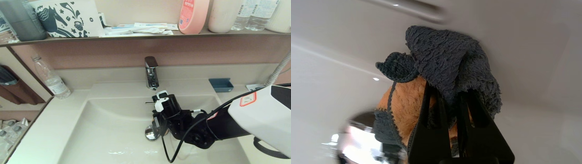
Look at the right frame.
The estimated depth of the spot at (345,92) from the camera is 17.1 centimetres.
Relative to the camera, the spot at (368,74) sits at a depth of 17.5 centimetres.
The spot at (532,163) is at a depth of 16.0 centimetres.
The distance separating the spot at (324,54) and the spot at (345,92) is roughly 4.5 centimetres.
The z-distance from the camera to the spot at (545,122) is 16.3 centimetres.
